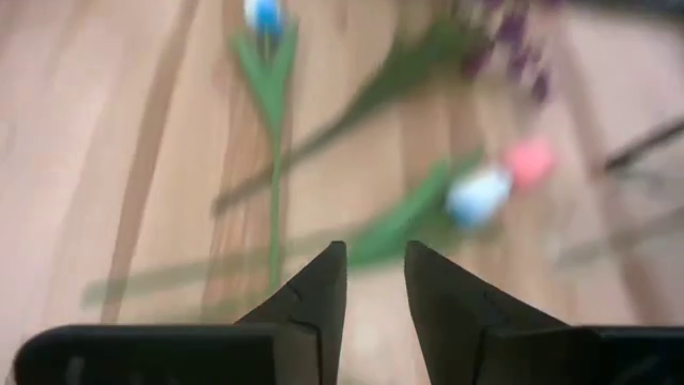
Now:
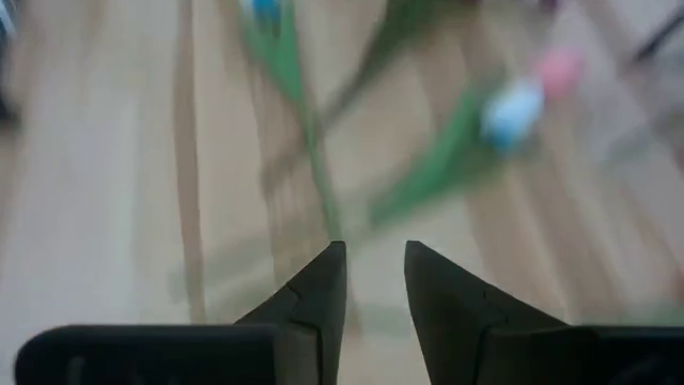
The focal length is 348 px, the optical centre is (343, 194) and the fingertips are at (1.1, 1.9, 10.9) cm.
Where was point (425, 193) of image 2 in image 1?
[377, 253]
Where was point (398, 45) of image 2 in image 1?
[389, 98]
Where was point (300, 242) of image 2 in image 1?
[239, 276]
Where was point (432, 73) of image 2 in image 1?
[414, 135]
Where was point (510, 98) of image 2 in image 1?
[479, 180]
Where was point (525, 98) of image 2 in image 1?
[494, 183]
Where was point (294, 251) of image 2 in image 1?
[230, 283]
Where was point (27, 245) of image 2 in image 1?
out of view
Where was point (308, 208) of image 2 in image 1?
[255, 242]
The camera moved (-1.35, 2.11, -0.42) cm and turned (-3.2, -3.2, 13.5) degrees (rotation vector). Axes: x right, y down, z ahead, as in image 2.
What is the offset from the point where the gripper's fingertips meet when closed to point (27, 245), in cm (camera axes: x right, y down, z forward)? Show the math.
Match in image 1: out of view, so can't triangulate
Depth by eye ≈ 21.8 cm
Right of the camera ≈ -20.1 cm
Down from the camera ≈ 3.3 cm
Offset = (right, down, depth) − fingertips = (-20.1, 3.3, 21.8) − (1.1, 1.9, 10.9) = (-21.2, 1.4, 10.9) cm
Is that point where the fingertips would close? no
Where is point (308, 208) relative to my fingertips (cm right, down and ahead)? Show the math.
Match in image 1: (255, 242)
Lens distortion: small
Corrected for the turn = (255, 242) rotated by (3.2, 3.2, -13.5) degrees = (287, 239)
Disparity in y = 239 − 208 = 31 px
Pixels from centre = 239 − 194 = 45 px
Depth = (focal length × move down − pixels from centre × move ahead) ÷ disparity = (348 × 2.11 − 45 × (-0.42)) ÷ 31 = (734.28 − (-18.9)) ÷ 31 = 753.18 ÷ 31 = 24.3 cm
Right of the camera = (x − centre x) × depth ÷ focal length = (308 − 343) × 24.3 ÷ 348 = -2.4 cm
Down from the camera = (y − centre y) × depth ÷ focal length = (208 − 194) × 24.3 ÷ 348 = 1.0 cm
Offset = (right, down, depth) − fingertips = (-2.4, 1.0, 24.3) − (1.1, 1.9, 10.9) = (-3.5, -0.9, 13.4) cm
Is that point where the fingertips would close? no
